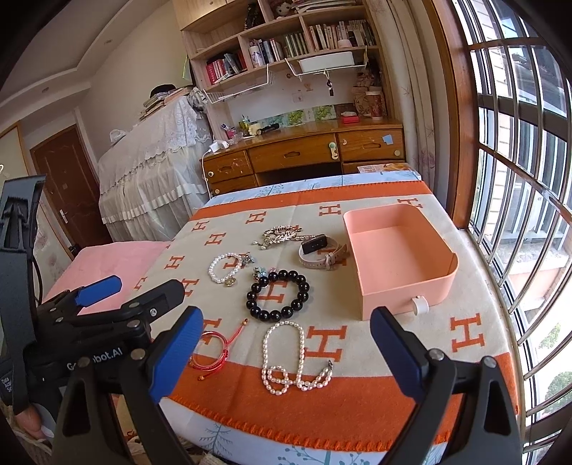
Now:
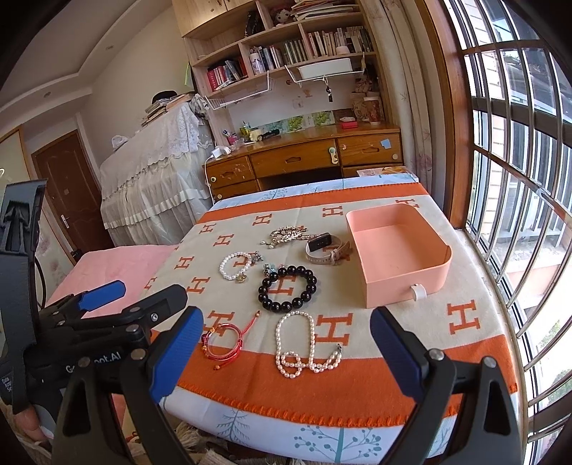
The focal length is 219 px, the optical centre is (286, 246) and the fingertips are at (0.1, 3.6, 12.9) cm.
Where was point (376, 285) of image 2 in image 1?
[373, 297]
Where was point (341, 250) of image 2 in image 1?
[337, 254]
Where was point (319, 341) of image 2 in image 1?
[308, 356]
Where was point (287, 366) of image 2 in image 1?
[273, 382]
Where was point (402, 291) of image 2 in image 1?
[401, 303]
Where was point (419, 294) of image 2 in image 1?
[421, 308]
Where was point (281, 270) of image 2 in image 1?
[272, 274]
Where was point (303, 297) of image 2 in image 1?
[294, 306]
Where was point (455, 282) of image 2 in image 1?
[459, 292]
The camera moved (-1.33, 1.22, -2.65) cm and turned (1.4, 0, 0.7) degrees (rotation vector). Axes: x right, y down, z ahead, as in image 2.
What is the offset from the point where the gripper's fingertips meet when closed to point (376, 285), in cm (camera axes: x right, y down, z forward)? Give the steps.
Match in image 1: (373, 297)
Lens distortion: small
With the camera's turn undone = (373, 297) rotated by (-1.4, 0, -0.7) degrees = (374, 302)
Parallax in y = 302 - 285 = 17 px
Pixels from centre = 302 - 246 = 56 px
Depth = (focal length · move down - pixels from centre · move ahead) / parallax = (219 · 1.22 - 56 · (-2.65)) / 17 = (267.18 - (-148.4)) / 17 = 415.58 / 17 = 24.4 cm
Right of the camera ≈ 10.8 cm
Down from the camera ≈ 4.7 cm
Offset = (right, down, depth) - fingertips = (10.8, 4.7, 24.4) - (0.1, 3.6, 12.9) = (10.7, 1.1, 11.5) cm
Between the fingers? no
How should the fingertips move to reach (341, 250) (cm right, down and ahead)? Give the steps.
Match in image 1: (337, 254)
Lens distortion: small
With the camera's turn undone = (337, 254) rotated by (-1.4, 0, -0.7) degrees = (337, 259)
Parallax in y = 259 - 250 = 9 px, too small to triangulate
Depth by eye ≈ 34.7 cm
Right of the camera = (x - centre x) · depth / focal length = (341 - 286) · 34.7 / 219 = 8.7 cm
Down from the camera = (y - centre y) · depth / focal length = (250 - 246) · 34.7 / 219 = 0.6 cm
Offset = (right, down, depth) - fingertips = (8.7, 0.6, 34.7) - (0.1, 3.6, 12.9) = (8.6, -3.0, 21.8) cm
Between the fingers? no
